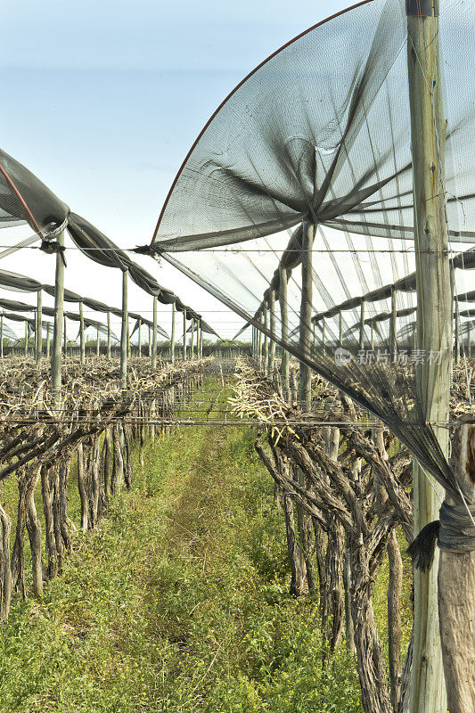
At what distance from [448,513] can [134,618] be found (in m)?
6.17

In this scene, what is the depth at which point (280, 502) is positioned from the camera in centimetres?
1165

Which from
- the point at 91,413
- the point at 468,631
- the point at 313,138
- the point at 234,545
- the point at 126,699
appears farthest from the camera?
the point at 234,545

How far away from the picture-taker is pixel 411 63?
2527mm

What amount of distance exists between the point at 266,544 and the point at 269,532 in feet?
1.73

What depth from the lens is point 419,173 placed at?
254 cm

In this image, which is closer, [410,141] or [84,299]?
[410,141]

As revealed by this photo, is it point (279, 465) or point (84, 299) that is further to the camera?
point (84, 299)

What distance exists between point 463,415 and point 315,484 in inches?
135

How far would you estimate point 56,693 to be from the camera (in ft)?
18.3

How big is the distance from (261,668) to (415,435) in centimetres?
484

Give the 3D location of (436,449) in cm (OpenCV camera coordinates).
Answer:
(87, 41, 244)

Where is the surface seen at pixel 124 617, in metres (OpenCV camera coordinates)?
(-1.50, 3.46, 7.41)

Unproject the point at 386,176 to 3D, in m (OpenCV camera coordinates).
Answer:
(0.73, -0.89, 2.74)

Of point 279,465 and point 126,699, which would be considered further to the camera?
point 279,465

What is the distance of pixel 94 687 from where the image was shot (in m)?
5.79

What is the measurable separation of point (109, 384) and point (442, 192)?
30.9 feet

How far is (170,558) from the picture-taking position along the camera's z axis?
9.46 meters

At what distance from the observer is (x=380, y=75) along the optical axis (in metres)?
2.70

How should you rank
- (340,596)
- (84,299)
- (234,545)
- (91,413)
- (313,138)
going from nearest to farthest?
(313,138), (340,596), (91,413), (234,545), (84,299)

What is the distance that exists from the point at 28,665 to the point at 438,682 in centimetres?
497

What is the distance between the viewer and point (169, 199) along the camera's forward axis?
11.7ft

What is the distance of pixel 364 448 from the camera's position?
480 cm
